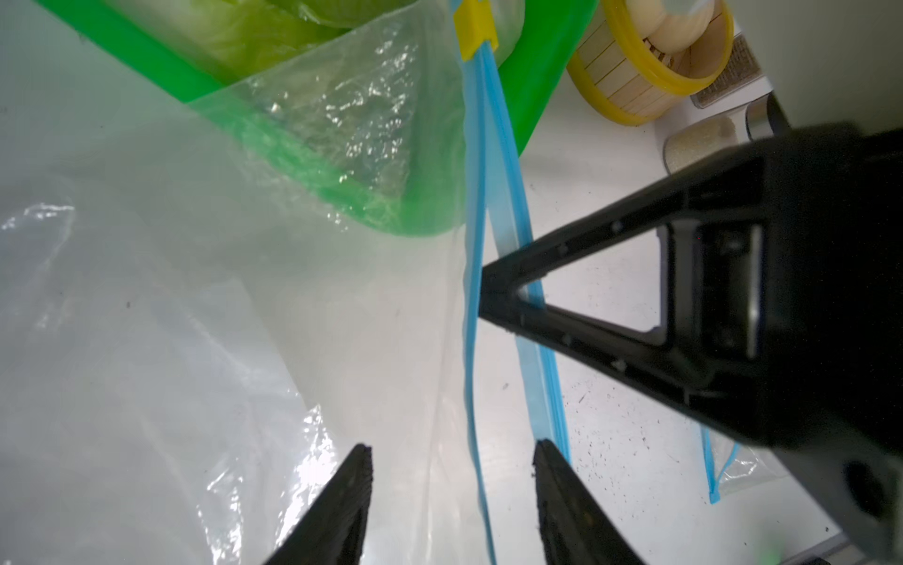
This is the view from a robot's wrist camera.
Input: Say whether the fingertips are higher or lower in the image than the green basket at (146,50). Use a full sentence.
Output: The fingertips are lower in the image.
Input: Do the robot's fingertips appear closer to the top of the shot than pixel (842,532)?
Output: Yes.
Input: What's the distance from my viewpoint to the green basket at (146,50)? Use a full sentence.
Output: Measured from the camera, the green basket is 12.3 centimetres away.
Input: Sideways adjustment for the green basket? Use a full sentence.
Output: The side offset from the fingertips to the green basket works out to 11.8 centimetres left.
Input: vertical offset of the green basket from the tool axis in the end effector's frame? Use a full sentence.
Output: In the wrist view, the vertical jog that puts the tool tip in line with the green basket is 10.6 centimetres up.
